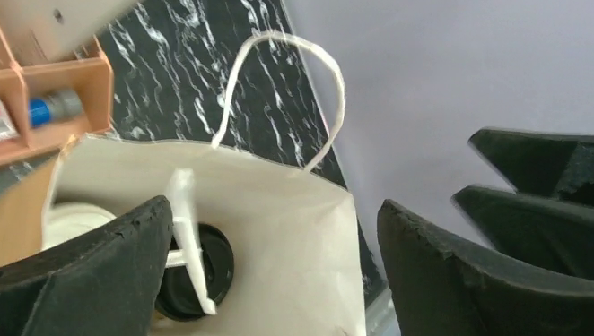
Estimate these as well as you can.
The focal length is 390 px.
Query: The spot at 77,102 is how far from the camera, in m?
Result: 0.400 m
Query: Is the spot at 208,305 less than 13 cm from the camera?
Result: no
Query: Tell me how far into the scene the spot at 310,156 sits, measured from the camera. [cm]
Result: 73.1 cm
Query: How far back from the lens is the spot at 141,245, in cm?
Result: 11.8 cm
